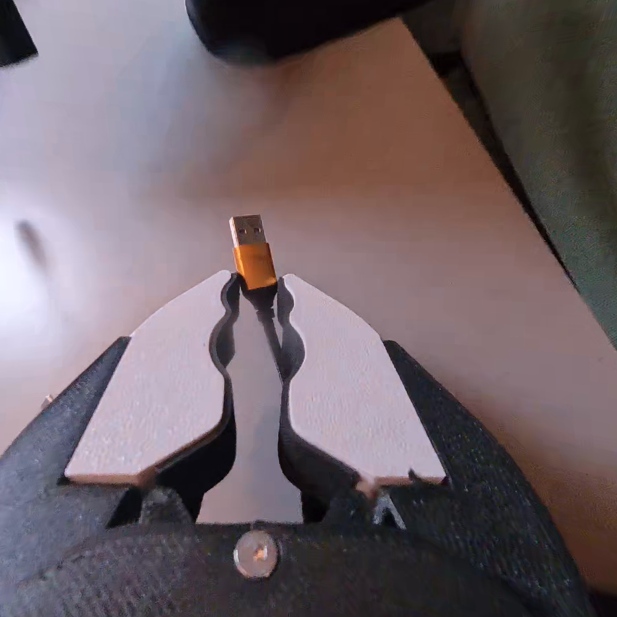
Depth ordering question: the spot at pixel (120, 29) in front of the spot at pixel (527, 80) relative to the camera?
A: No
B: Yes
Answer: A
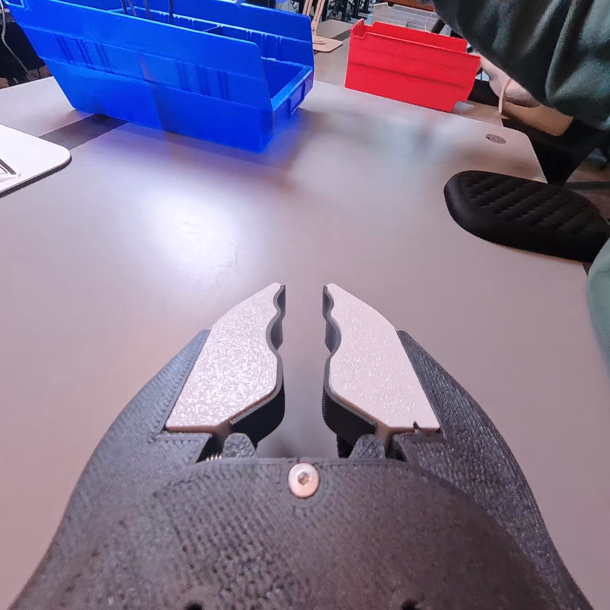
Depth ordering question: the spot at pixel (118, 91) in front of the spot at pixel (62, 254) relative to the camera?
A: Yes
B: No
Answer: B
